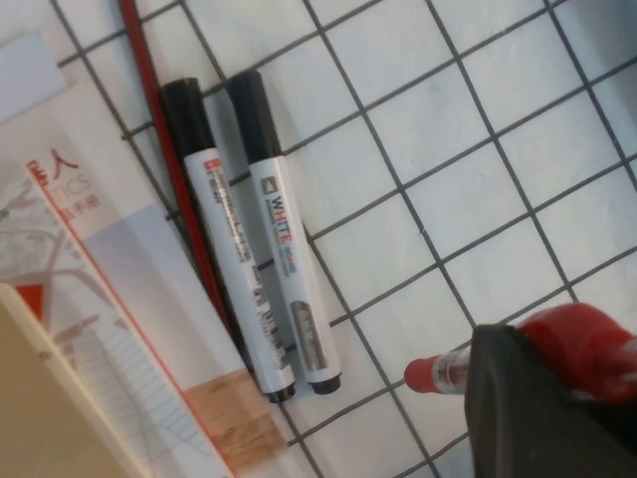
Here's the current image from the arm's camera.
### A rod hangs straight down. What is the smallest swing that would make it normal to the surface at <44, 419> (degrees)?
3

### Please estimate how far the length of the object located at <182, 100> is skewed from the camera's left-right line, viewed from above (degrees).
72

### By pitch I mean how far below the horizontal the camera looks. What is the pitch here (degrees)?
84

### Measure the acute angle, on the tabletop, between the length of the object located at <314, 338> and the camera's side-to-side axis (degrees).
75

